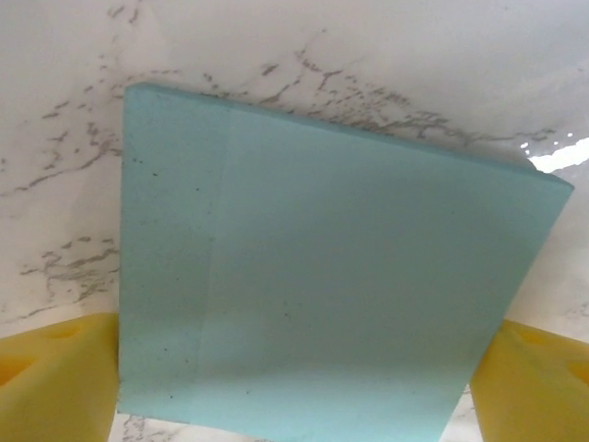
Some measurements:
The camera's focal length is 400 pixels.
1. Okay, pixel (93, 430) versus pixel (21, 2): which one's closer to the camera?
Pixel (21, 2).
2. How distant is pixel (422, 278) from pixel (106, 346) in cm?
roughly 6.7 centimetres
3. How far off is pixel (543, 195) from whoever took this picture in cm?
Pixel (543, 195) sits about 6.8 centimetres away.
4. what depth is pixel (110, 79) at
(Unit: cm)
Looks like 6.6 centimetres.
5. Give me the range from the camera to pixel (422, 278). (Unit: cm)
Approximately 7.5 centimetres.
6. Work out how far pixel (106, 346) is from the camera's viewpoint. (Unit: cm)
8.5 centimetres from the camera.
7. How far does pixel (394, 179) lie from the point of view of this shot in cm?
The depth is 6.8 centimetres.
